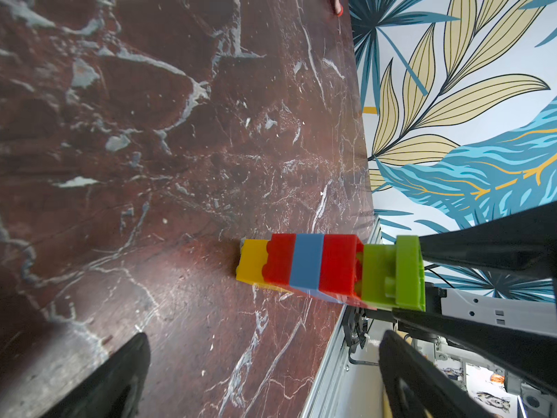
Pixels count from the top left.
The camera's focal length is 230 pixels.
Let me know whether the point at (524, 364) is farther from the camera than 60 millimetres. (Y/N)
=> Y
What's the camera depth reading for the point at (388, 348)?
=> 91 millimetres
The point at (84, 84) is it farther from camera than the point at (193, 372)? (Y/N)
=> N
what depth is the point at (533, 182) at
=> 550 millimetres
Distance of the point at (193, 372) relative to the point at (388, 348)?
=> 128 millimetres
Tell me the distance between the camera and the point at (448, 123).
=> 583 millimetres
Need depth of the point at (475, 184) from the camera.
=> 601 millimetres
